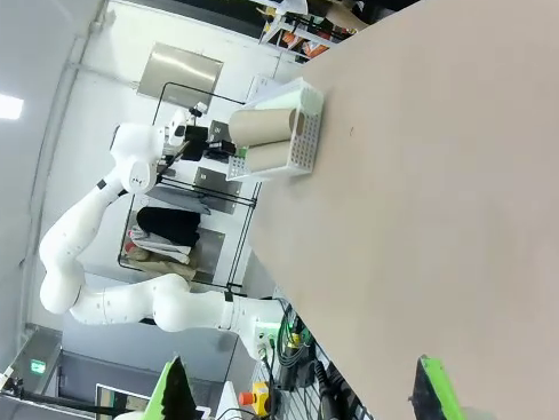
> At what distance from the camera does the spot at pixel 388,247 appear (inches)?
21.0 in or so.
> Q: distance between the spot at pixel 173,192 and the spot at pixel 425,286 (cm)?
Somewhere around 412.5 cm.
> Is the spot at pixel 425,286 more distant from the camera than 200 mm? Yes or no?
yes
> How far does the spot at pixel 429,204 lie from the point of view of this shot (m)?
Around 0.472 m.
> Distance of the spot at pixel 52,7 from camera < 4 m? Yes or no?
yes
